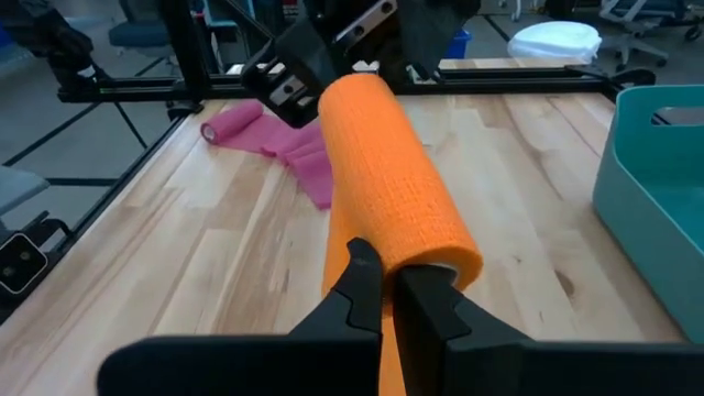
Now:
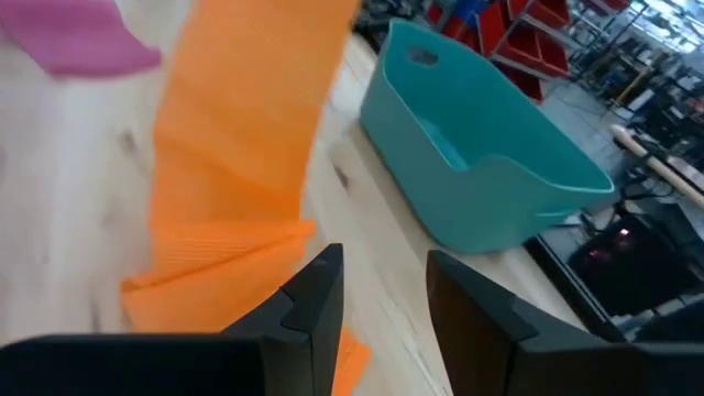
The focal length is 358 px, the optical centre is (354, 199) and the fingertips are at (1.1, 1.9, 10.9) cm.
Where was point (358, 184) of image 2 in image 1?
[587, 292]
